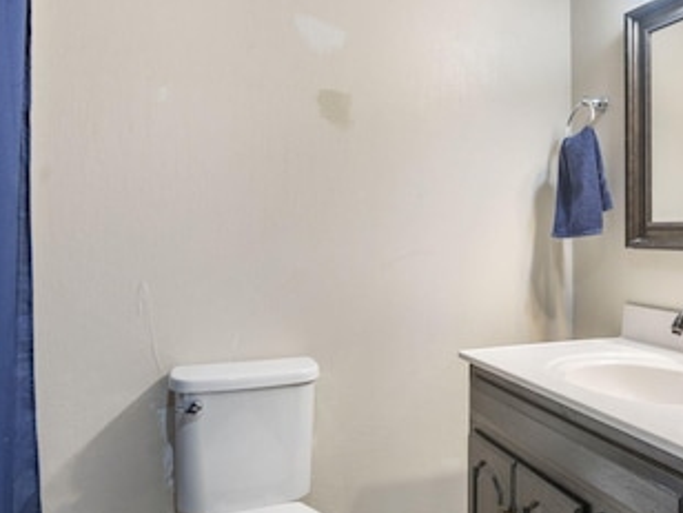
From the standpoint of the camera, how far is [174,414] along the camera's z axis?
1922mm

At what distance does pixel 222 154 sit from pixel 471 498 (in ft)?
4.00

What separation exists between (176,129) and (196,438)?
86 centimetres

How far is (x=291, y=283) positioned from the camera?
203cm

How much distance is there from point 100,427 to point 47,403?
149mm

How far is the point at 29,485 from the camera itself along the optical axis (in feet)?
5.52

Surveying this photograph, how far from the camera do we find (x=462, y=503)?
217 centimetres

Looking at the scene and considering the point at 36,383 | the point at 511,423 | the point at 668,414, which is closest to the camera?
the point at 668,414

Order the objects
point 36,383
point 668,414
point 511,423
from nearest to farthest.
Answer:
point 668,414 → point 511,423 → point 36,383

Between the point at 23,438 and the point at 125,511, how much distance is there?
0.45m

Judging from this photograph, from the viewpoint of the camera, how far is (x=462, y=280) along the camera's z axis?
2.15 metres

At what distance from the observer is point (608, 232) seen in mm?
2006

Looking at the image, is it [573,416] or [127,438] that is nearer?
[573,416]

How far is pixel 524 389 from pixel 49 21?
157 cm

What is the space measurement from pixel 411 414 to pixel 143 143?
115 cm

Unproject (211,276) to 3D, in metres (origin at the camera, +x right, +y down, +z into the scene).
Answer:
(-0.36, 0.06, 1.98)

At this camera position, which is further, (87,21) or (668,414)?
(87,21)

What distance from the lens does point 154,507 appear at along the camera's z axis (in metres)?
1.97

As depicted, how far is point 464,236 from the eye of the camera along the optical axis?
2.15m

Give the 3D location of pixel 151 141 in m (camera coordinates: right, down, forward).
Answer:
(-0.51, -0.32, 1.95)

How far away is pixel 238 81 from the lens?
6.54 feet

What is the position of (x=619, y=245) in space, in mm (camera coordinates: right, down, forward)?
(897, -35, 1958)
